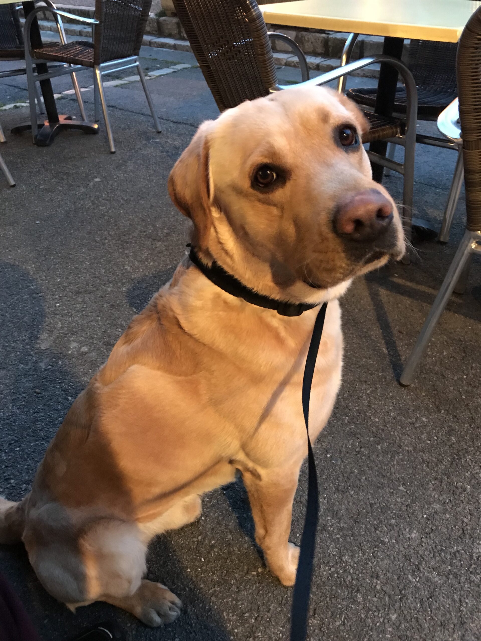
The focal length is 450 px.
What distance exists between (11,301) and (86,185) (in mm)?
1646

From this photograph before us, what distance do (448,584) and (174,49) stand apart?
31.3 feet

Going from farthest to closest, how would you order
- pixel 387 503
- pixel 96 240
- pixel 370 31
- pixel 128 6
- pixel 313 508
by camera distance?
1. pixel 128 6
2. pixel 96 240
3. pixel 370 31
4. pixel 387 503
5. pixel 313 508

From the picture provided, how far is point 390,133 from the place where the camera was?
8.18 feet

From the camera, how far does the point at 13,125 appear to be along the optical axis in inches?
209

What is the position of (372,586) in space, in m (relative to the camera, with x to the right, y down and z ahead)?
(0.43, 0.86, 1.46)

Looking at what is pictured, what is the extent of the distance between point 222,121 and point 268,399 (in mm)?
761

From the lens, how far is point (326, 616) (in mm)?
1401

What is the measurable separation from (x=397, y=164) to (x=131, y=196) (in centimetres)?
218

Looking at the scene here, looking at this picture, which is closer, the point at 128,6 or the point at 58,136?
the point at 128,6

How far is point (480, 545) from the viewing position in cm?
154

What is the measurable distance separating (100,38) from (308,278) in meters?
4.04

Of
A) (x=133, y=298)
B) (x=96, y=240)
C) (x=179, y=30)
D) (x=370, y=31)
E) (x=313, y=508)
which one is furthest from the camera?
(x=179, y=30)

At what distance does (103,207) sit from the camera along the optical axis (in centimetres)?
370

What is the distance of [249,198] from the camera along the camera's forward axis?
46.4 inches

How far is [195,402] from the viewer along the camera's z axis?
124 centimetres

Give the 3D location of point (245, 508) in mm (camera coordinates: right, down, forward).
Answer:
(20, 717, 1721)

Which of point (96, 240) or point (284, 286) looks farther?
point (96, 240)

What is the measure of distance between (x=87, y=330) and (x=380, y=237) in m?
1.91

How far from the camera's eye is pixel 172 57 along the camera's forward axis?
8000 millimetres

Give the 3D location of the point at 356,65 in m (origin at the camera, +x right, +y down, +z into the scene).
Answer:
(0.59, -1.28, 2.27)

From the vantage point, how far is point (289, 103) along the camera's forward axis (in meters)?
1.19

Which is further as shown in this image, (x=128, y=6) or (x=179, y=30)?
(x=179, y=30)
